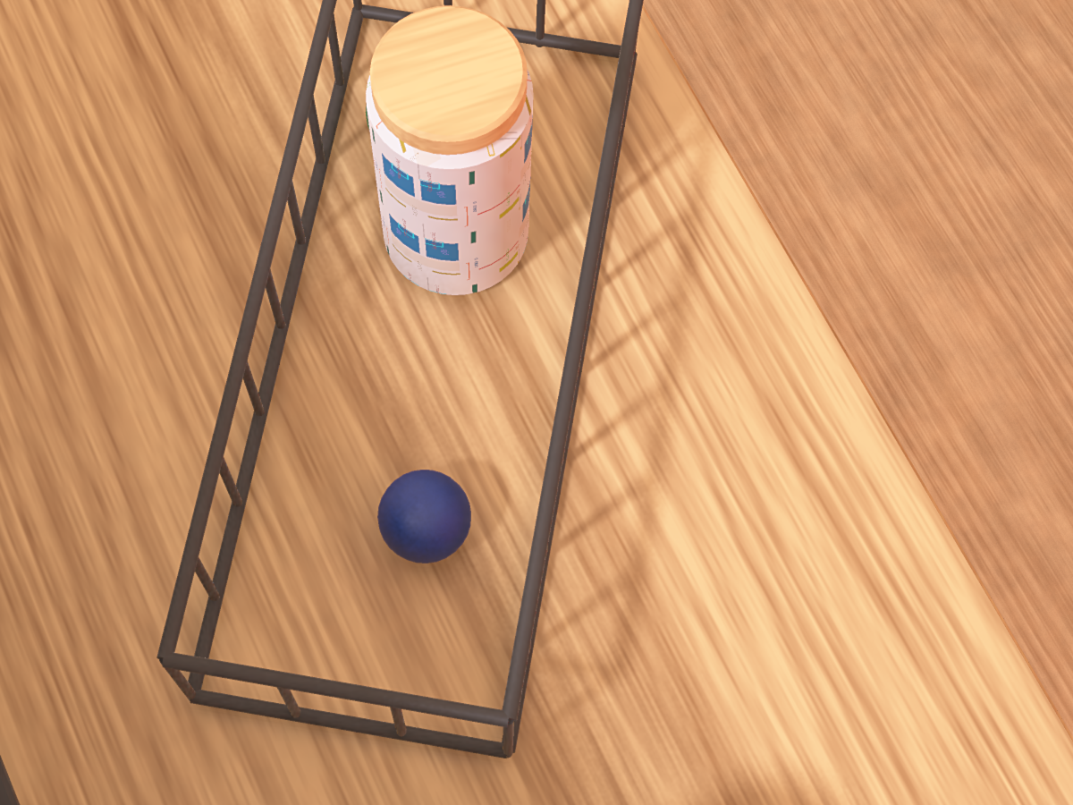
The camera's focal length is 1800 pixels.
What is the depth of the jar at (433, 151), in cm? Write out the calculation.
Real span ~ 6.9 cm
Opposite edges: (373, 156), (531, 143)
Span in the image = sqrt((531 - 373)**2 + (156 - 143)**2) = 159 px
Distance from the camera = focal length * real span / span in the image = 1800 * 6.9 / 159 = 78.1 cm
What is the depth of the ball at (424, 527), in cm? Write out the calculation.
Real span ~ 4.2 cm
Opposite edges: (424, 470), (424, 563)
Span in the image = 563 - 470 = 93 px
Distance from the camera = focal length * real span / span in the image = 1800 * 4.2 / 93 = 81.3 cm
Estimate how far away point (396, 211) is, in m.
0.821
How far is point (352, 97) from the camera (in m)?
0.926
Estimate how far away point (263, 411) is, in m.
0.853
